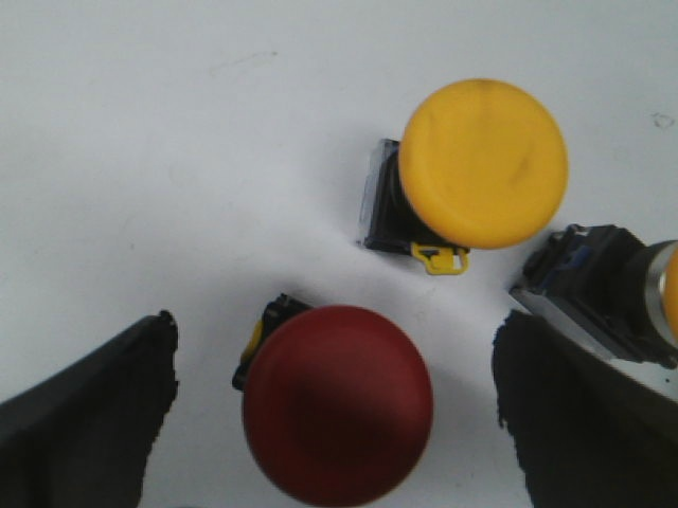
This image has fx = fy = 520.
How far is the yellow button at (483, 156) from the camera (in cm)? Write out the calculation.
True size ≈ 3.8 cm
Endpoints: (483, 79), (483, 248)
Size in pixels = 248 - 79 = 169 px
Depth = focal length × true size / size in pixels = 520 × 3.8 / 169 = 11.7 cm
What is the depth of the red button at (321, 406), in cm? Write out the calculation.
True size ≈ 3.8 cm
Endpoints: (244, 406), (431, 406)
Size in pixels = 431 - 244 = 187 px
Depth = focal length × true size / size in pixels = 520 × 3.8 / 187 = 10.6 cm
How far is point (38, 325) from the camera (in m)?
0.16
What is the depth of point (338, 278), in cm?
18.0
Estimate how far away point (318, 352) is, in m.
0.10
